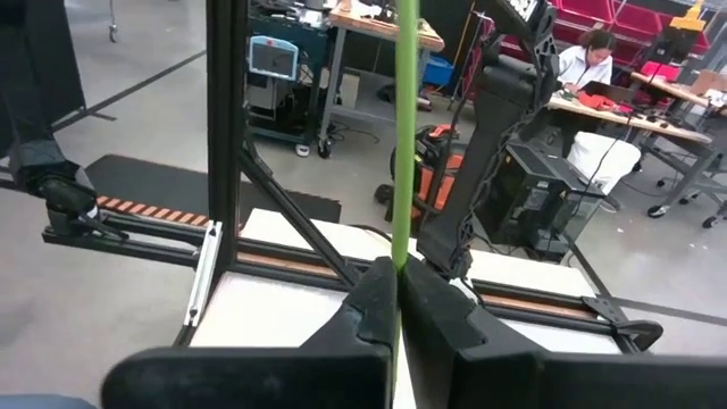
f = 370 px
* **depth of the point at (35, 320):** 131.0 centimetres.
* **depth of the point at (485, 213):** 248.6 centimetres.
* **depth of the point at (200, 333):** 50.5 centimetres.
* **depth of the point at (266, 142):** 272.8 centimetres.
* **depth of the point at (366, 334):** 6.1 centimetres.
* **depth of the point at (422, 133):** 214.8 centimetres.
